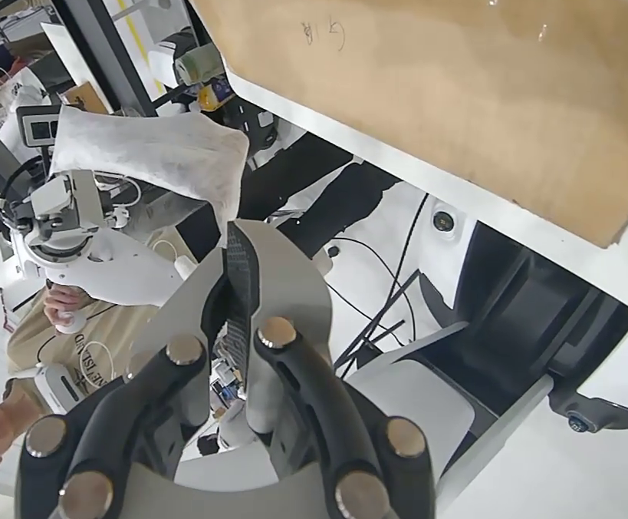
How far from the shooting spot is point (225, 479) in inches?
18.03

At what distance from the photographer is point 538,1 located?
12.1cm

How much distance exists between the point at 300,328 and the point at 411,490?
3.8 centimetres

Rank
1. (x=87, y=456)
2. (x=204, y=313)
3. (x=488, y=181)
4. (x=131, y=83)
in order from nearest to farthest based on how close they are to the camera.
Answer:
1. (x=87, y=456)
2. (x=204, y=313)
3. (x=488, y=181)
4. (x=131, y=83)

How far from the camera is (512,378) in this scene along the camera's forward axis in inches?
34.28

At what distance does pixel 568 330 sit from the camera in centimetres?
80.9

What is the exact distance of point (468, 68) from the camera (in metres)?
0.163

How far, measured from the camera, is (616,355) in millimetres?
762

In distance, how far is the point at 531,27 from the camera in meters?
0.130

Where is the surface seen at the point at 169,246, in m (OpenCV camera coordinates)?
(-0.365, -0.022, 0.893)

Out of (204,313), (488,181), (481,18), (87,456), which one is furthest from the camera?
(488,181)

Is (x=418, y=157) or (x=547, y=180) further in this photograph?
(x=418, y=157)

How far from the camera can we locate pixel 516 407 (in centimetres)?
73.4

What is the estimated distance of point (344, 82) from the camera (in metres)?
0.232

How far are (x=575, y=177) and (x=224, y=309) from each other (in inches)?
6.12

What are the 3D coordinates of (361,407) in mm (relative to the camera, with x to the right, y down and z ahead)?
(9, 31, 81)

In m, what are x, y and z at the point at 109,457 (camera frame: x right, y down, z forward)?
(-0.034, 0.033, 0.059)

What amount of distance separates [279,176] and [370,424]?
0.980 m

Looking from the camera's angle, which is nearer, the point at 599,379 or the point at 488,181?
the point at 488,181

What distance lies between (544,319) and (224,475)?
0.678 meters

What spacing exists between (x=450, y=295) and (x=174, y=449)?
0.981m

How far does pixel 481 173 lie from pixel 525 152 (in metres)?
0.034

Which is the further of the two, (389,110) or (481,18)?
(389,110)
